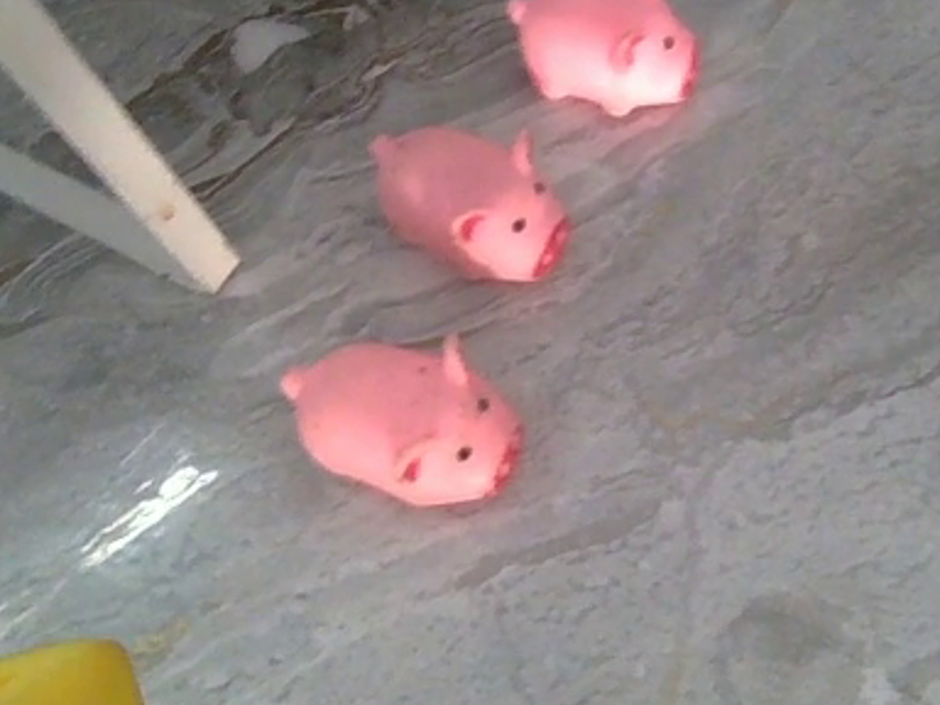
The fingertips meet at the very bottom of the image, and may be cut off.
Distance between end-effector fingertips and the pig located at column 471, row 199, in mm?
143 mm.
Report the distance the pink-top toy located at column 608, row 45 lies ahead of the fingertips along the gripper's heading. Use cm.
17.8 cm.
